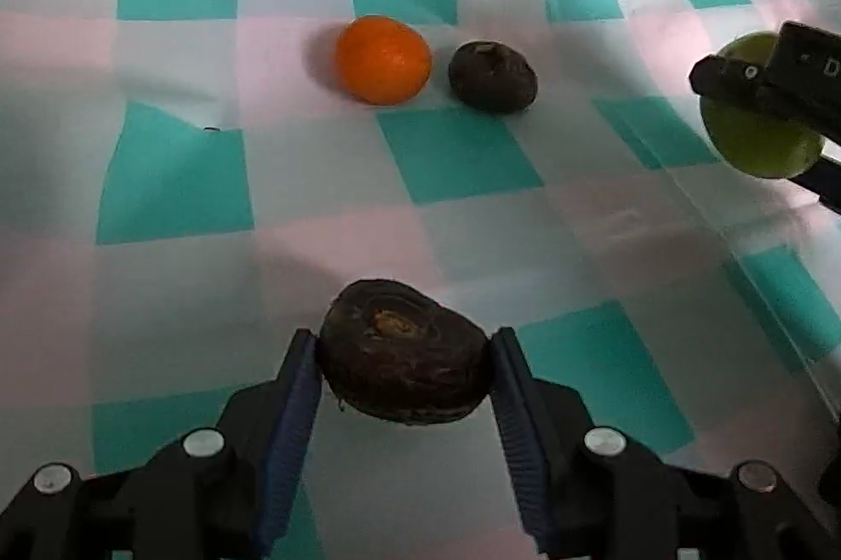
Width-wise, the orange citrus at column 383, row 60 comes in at 41 millimeters.
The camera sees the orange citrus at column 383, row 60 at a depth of 205 millimeters.
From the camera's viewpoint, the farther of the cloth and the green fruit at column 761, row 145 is the green fruit.
